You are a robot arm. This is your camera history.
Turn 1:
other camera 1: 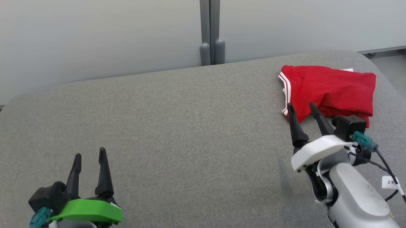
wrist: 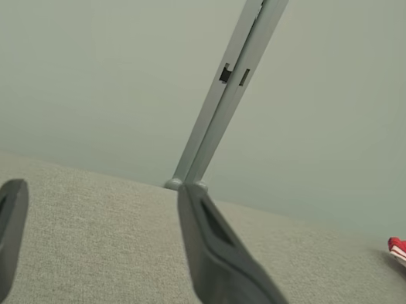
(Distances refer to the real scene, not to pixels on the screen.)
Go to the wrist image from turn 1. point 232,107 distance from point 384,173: 42.0 centimetres
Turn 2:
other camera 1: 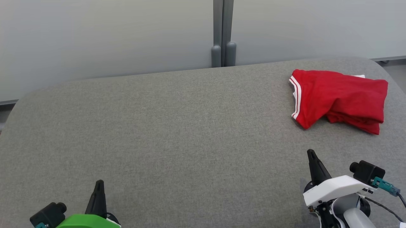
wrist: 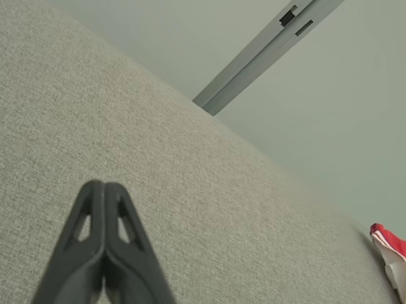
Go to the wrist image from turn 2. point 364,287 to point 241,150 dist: 19.1 centimetres
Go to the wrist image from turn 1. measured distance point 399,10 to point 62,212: 74.5 centimetres
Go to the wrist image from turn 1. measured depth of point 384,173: 99.5 centimetres
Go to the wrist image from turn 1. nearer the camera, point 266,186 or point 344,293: Point 344,293
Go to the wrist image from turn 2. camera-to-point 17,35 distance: 28.2 centimetres
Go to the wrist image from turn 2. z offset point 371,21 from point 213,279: 53.2 centimetres
